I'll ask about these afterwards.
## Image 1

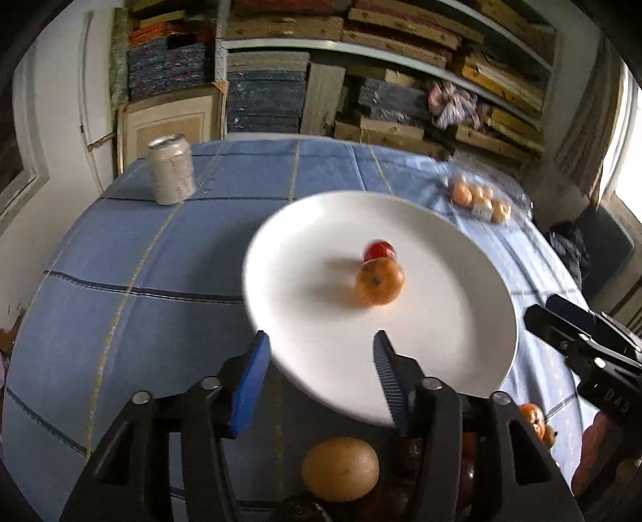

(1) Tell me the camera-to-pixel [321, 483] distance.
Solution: 9.9 cm
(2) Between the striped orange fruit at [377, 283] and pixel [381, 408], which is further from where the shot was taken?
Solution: The striped orange fruit at [377, 283]
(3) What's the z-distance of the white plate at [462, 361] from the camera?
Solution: 17.6 cm
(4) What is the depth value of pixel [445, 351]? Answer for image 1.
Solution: 18.5 cm
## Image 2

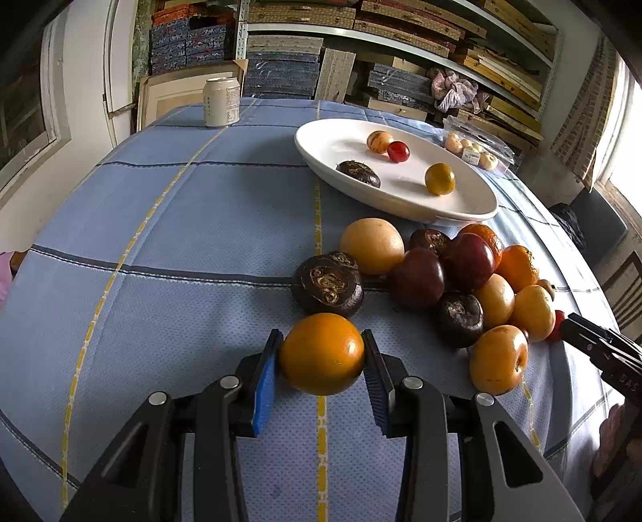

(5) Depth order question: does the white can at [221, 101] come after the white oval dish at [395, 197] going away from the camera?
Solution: Yes
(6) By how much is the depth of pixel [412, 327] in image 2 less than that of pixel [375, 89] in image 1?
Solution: 77.9 cm
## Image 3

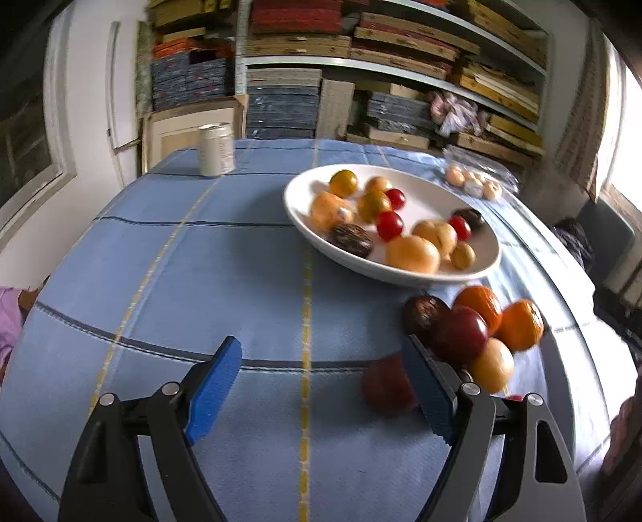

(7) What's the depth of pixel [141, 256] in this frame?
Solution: 21.3 cm
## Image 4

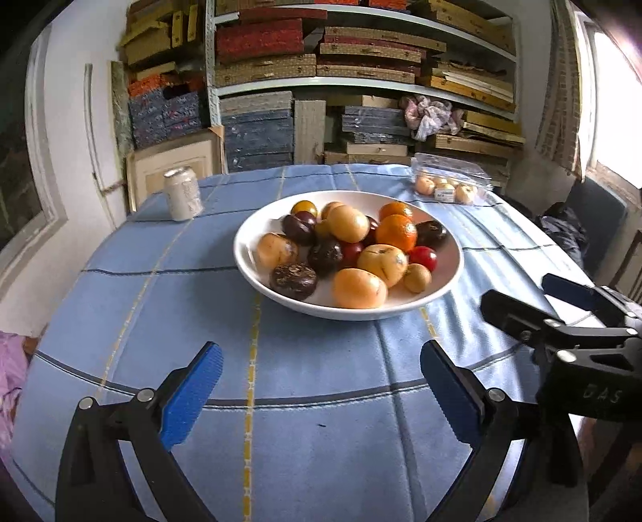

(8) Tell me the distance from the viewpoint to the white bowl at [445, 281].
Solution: 21.2 cm
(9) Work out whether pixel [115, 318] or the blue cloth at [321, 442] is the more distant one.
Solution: Pixel [115, 318]
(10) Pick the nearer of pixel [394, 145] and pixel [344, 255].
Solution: Pixel [344, 255]
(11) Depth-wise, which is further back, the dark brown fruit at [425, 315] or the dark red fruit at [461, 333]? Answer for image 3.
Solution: The dark brown fruit
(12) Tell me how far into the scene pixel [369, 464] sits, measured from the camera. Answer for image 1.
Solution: 10.6 cm
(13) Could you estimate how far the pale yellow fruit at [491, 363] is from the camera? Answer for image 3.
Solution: 13.1 cm
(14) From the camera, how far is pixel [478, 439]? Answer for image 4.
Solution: 5.2 cm
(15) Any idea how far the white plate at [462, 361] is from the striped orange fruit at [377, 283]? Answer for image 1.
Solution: 10.2 cm
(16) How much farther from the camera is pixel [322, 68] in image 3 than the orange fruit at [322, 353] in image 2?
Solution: 90.5 cm
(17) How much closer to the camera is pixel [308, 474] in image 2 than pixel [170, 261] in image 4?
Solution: 20.2 cm
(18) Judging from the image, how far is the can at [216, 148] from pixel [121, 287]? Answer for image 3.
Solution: 26.5 cm
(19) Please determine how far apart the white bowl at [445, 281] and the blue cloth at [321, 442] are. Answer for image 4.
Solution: 17.4 cm
